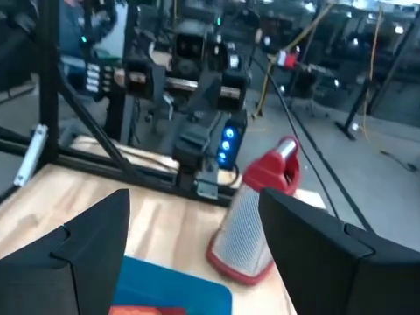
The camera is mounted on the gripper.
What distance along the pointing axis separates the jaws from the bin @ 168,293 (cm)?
Approx. 25.3 centimetres.

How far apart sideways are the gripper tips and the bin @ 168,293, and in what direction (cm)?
2.2 centimetres to the left.

